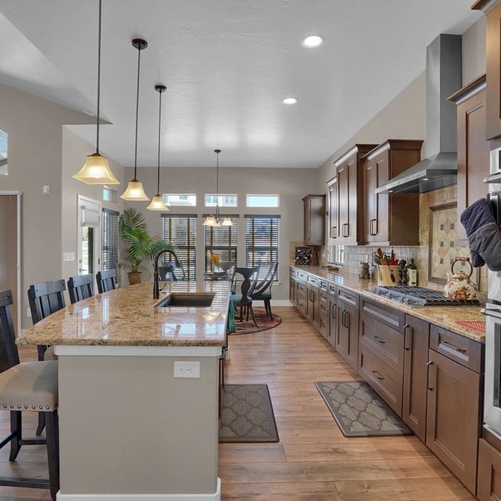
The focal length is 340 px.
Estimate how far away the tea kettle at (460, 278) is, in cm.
248.0
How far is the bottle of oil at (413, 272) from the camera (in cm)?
347.3
